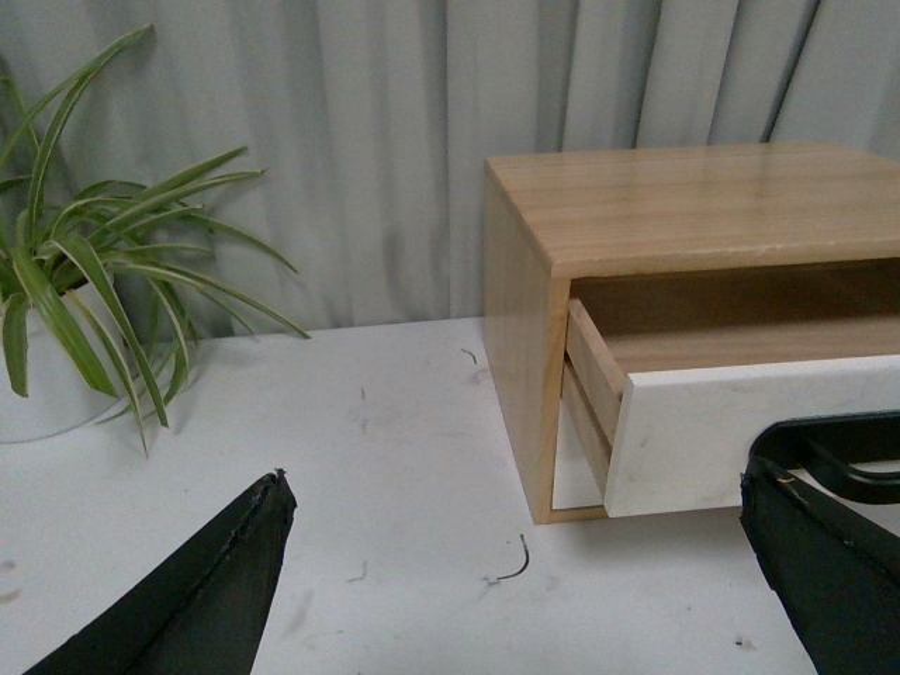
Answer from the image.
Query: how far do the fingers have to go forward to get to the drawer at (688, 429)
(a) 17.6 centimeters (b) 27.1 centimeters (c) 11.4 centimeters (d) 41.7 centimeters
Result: (c)
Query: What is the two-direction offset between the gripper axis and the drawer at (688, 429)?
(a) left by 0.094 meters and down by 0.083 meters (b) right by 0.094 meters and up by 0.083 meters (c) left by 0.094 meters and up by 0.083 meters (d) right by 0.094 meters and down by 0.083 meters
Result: (d)
